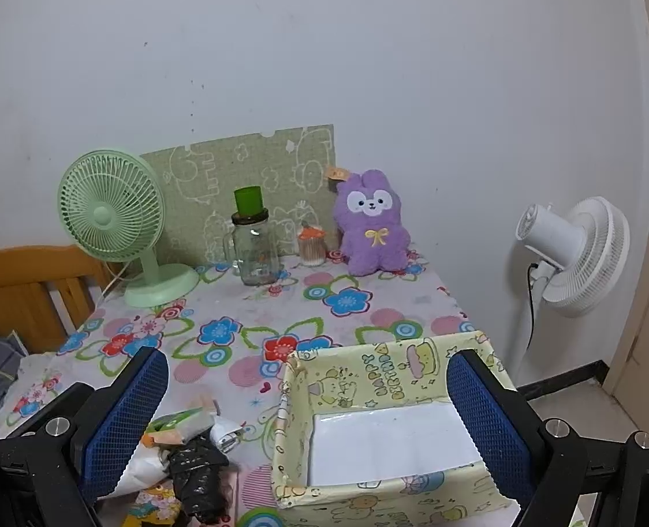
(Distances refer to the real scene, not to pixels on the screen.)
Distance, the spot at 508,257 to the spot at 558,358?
54.7 cm.

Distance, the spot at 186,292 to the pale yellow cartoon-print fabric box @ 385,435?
51.4 cm.

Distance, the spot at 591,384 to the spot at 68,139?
196.4 cm.

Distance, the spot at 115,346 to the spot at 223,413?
27.9 cm.

